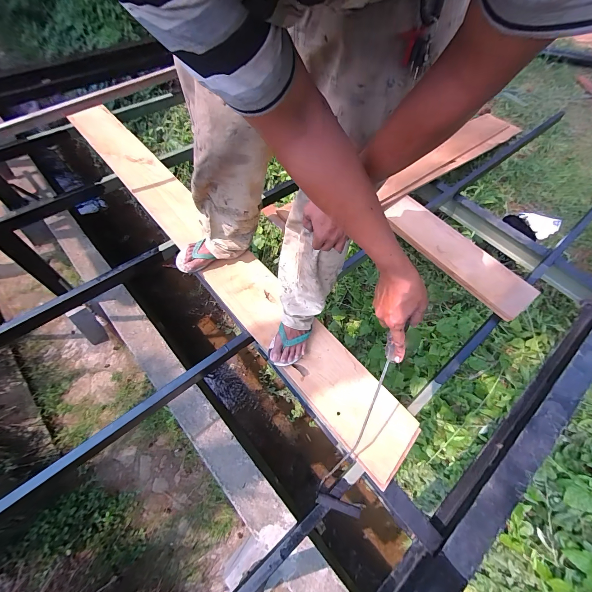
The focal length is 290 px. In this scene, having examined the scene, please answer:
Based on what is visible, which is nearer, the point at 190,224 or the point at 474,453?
the point at 190,224

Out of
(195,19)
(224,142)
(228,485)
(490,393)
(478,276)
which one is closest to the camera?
(195,19)

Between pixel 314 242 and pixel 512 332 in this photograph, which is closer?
pixel 314 242

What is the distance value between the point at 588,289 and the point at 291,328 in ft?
4.54

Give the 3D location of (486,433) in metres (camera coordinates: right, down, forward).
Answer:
(0.878, 0.635, 1.342)

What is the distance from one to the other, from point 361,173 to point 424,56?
18.6cm

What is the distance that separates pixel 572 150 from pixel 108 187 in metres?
2.77

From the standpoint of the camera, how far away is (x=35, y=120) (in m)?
1.00

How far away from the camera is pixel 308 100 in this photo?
0.31 meters

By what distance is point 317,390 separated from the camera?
0.84m

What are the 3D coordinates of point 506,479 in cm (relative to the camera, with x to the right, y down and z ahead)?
(56.3, 49.3, 78.1)

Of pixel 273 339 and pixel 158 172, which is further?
pixel 158 172

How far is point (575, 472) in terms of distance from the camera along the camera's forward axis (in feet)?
3.81

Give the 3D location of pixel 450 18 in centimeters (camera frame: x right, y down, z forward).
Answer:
(20.8, -37.1, 39.0)

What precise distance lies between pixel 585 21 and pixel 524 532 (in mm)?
1916

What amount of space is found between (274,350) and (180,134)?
2.02 metres

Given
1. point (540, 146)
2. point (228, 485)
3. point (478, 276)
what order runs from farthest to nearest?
1. point (228, 485)
2. point (540, 146)
3. point (478, 276)

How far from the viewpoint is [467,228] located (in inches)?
56.24

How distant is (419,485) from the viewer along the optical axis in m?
2.02

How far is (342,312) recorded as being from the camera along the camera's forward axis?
161.9 centimetres

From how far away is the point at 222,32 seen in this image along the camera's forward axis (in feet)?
0.70

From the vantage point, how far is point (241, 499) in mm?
2367

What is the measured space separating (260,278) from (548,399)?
988 millimetres
